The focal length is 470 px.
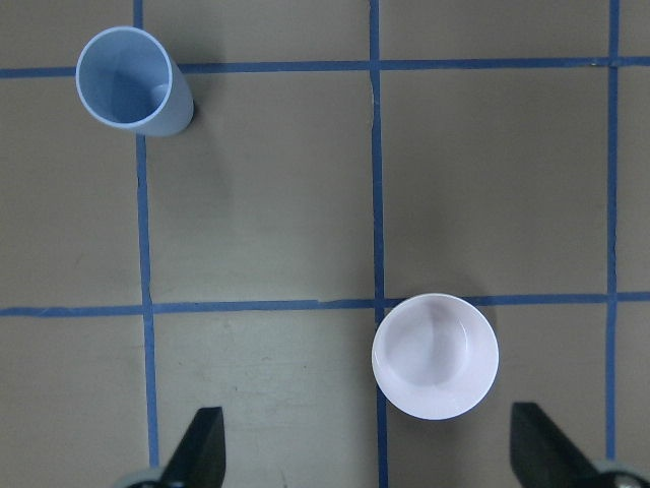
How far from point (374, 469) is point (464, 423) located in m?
0.107

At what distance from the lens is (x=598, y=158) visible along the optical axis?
1.583 ft

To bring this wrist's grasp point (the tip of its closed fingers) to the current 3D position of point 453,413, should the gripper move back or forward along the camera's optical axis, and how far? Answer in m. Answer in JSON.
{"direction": "forward", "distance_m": 0.293}

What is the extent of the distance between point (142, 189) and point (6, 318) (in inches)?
7.77

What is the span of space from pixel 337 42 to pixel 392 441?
0.417m

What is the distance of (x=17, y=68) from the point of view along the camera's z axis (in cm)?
48.0

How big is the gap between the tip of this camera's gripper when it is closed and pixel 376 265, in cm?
33.2

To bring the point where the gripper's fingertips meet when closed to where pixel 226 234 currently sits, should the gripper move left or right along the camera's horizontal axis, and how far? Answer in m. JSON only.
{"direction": "left", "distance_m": 0.117}

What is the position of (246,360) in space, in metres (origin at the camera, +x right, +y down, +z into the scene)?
(-0.085, 0.120, 0.493)

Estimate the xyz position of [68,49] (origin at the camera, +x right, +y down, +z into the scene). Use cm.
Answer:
(-26.5, -20.1, 48.0)

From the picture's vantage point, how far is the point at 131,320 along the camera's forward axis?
491mm

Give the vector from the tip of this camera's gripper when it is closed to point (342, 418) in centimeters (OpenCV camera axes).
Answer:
(0.3, 12.4, 33.5)

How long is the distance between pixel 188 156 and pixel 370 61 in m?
0.209

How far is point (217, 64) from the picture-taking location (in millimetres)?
480

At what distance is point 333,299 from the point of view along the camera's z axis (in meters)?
0.490

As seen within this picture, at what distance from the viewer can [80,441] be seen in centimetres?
49.6

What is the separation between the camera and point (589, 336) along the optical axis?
49.1 cm

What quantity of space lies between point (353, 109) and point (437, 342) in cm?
25.4

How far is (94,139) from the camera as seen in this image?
483 mm

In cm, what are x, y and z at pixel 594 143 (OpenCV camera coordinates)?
(27.4, -10.5, 48.2)

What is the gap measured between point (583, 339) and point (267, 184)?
1.201ft

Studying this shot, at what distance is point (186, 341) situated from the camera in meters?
0.492
